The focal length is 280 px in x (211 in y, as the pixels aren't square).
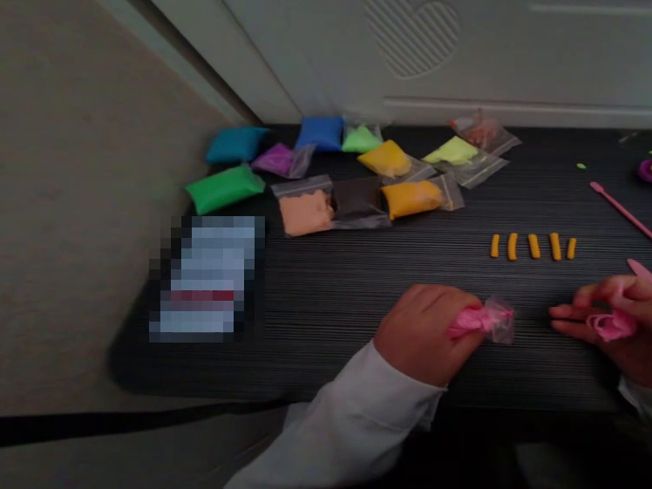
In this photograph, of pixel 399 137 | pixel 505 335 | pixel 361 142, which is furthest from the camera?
pixel 399 137

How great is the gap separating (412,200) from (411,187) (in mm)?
19

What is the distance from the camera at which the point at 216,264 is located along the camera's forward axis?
34.0 cm

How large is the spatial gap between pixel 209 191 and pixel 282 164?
0.255 feet

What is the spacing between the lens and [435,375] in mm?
165

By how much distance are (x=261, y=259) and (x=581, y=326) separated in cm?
29.9

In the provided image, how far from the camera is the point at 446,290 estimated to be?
0.607 ft

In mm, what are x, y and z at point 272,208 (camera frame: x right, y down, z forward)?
(-49, -48, 331)

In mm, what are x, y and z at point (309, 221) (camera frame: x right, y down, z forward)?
(-13, -30, 298)

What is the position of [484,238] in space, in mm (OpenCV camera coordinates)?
(142, -7, 231)

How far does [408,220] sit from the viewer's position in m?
0.272

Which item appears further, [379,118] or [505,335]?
[379,118]

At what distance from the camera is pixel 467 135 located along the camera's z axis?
268 millimetres

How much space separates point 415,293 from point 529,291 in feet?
0.350

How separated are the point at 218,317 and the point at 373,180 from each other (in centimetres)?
21.3

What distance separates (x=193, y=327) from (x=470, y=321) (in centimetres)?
23.4

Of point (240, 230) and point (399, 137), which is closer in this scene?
point (240, 230)

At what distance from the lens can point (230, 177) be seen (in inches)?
13.38

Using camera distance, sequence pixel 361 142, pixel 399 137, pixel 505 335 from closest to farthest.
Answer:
pixel 505 335, pixel 361 142, pixel 399 137

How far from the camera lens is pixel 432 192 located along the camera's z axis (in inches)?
9.86

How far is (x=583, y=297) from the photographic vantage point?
14.5 cm

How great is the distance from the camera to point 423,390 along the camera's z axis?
0.161 m

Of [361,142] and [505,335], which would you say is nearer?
[505,335]
